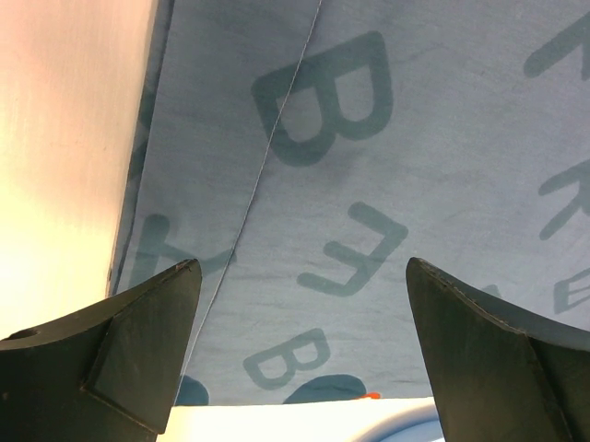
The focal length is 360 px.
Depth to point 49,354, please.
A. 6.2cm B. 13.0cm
A. 6.2cm
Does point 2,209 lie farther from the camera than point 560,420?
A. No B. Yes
B. Yes
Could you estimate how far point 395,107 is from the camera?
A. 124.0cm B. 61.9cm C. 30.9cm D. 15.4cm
D. 15.4cm
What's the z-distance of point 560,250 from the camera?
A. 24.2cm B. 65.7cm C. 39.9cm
A. 24.2cm
